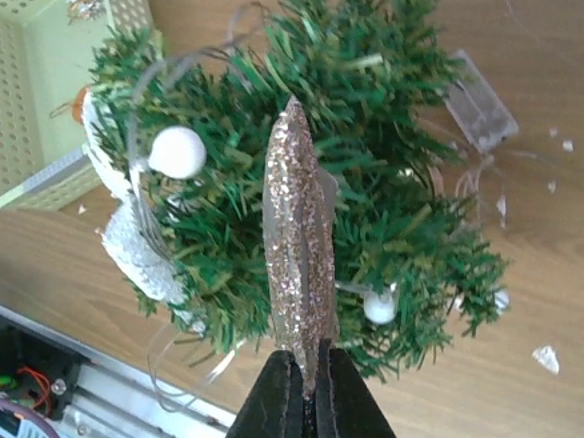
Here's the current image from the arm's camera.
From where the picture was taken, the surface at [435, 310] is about 0.229 meters away.
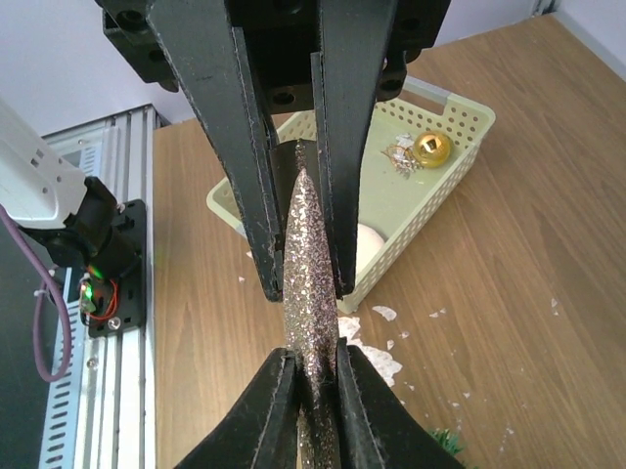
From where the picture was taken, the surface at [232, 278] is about 0.479 meters away.
